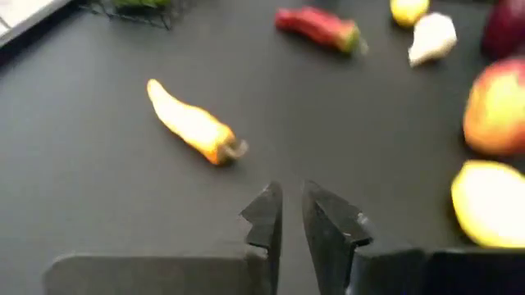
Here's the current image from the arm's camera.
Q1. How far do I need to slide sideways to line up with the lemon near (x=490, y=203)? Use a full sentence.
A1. The left/right gap between the gripper fingers and the lemon near (x=490, y=203) measures 16.1 centimetres right.

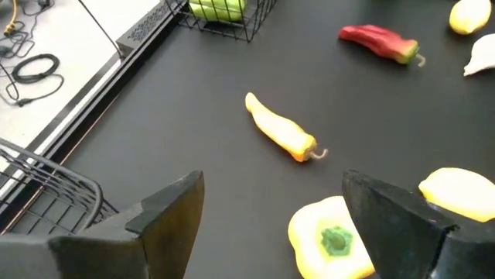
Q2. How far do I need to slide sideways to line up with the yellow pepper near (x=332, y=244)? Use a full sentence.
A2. The left/right gap between the gripper fingers and the yellow pepper near (x=332, y=244) measures 5.9 centimetres right.

